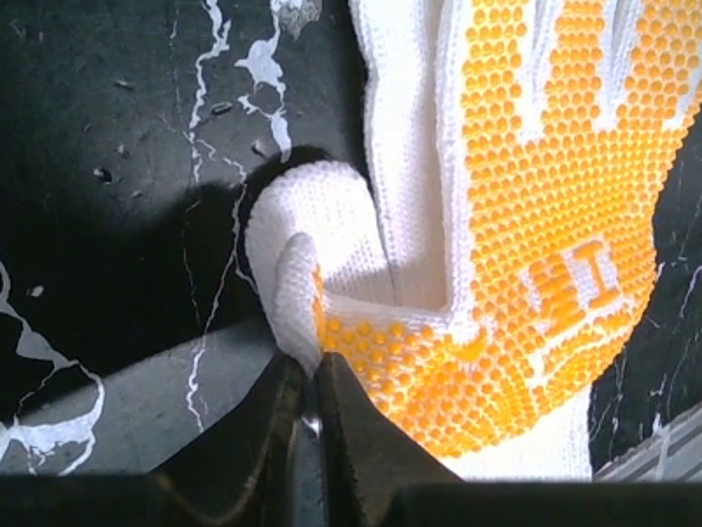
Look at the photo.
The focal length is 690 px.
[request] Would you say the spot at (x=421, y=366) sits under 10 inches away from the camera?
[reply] Yep.
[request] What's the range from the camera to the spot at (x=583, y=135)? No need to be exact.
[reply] 7 inches.
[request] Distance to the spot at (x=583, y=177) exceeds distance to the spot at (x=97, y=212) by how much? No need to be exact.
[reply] 2 inches.
